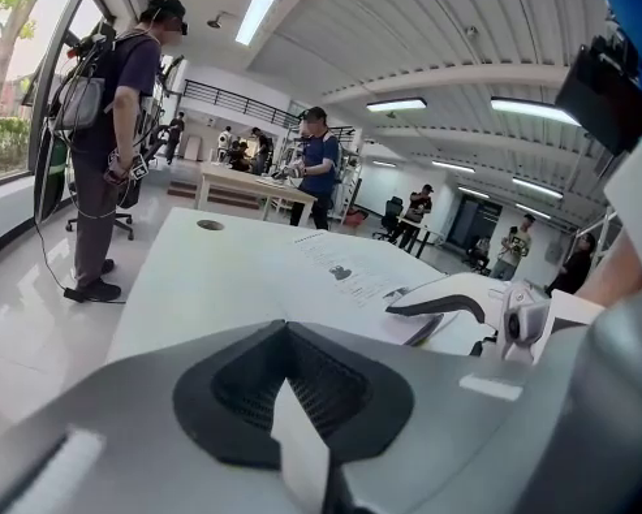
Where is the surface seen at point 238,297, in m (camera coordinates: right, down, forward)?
(-0.092, 0.049, 0.213)

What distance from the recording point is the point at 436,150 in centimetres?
467.9

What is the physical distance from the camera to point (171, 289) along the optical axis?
0.568 ft

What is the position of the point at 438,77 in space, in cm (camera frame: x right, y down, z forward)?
(162.9, -216.5, 176.9)

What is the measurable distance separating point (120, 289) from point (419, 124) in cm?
546.0

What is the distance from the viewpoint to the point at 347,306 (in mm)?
272

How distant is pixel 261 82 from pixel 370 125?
298.3 centimetres

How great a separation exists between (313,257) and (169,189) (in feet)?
11.32

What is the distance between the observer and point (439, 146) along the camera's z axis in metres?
4.36

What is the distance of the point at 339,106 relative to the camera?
3898mm

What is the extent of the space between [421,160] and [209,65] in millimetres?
5813

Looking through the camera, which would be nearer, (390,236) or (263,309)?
(263,309)

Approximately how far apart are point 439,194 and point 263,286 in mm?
6623

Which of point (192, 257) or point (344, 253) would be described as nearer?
point (192, 257)

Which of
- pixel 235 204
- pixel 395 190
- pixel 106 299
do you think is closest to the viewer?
pixel 106 299

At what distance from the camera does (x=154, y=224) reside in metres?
1.61

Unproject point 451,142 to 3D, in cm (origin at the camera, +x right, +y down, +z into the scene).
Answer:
(315.5, -250.4, 383.2)

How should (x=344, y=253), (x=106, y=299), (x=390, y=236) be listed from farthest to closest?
(x=390, y=236) > (x=106, y=299) > (x=344, y=253)

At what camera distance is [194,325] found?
15.4 centimetres

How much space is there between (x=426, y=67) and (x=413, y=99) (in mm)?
508

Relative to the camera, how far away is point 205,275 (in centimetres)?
22.0

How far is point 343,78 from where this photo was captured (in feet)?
8.89

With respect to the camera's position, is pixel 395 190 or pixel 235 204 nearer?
pixel 235 204
